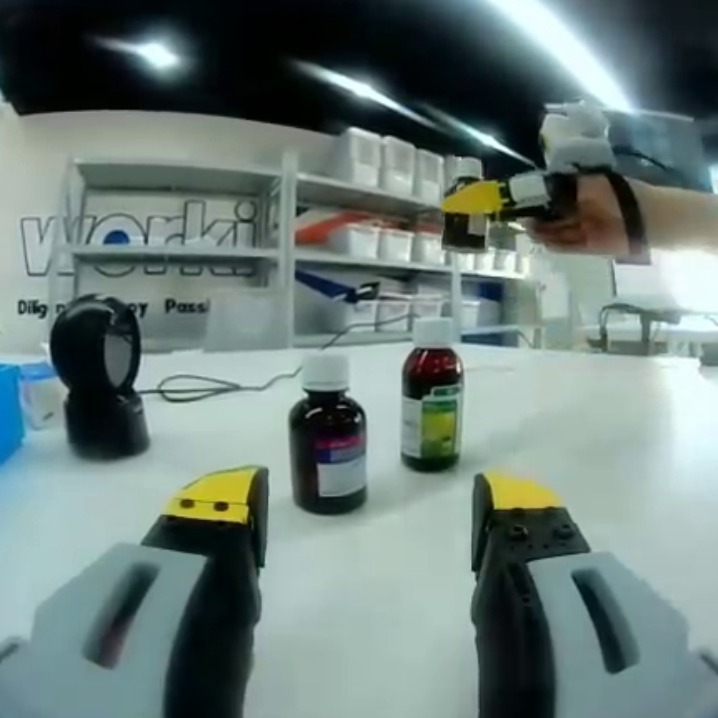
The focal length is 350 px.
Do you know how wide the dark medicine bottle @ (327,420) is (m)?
0.043 meters
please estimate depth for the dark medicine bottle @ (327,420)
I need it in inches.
7.5 inches
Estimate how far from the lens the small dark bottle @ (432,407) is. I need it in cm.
24.7 centimeters
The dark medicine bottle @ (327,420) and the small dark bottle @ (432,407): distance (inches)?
3.6 inches
